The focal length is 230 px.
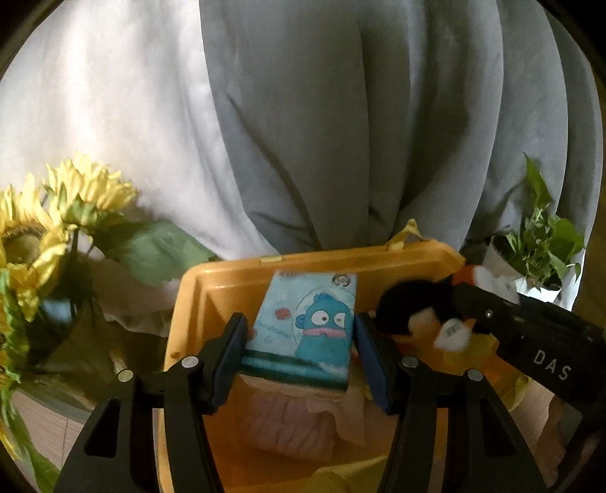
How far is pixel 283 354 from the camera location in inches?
3.92

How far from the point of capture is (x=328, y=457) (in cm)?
13.8

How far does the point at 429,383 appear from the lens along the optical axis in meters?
0.06

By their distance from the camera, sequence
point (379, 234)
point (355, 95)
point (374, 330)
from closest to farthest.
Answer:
point (374, 330), point (355, 95), point (379, 234)

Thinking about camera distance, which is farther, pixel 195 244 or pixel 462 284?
pixel 195 244

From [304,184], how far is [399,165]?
0.11 meters

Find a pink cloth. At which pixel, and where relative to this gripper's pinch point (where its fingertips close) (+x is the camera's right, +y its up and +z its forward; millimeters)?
(295, 417), offset (-3, -100, 33)

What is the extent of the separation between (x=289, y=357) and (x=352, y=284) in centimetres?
4.9

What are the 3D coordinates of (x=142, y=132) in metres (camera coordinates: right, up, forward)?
(-0.132, 0.105, 0.140)

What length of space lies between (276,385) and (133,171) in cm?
20.4

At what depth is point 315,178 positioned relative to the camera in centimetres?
21.6

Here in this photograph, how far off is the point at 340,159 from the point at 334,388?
0.19m

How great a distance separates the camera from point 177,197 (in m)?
0.19

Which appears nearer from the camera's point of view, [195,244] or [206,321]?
[206,321]

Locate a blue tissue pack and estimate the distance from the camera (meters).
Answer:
(311,303), 0.115 meters

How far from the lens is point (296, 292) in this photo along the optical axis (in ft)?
0.39

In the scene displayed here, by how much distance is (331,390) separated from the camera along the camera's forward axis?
0.292 ft

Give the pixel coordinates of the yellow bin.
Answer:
[322, 258]

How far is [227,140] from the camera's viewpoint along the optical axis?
0.776ft

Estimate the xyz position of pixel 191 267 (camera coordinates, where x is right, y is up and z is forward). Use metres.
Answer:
(-0.098, -0.008, 0.192)
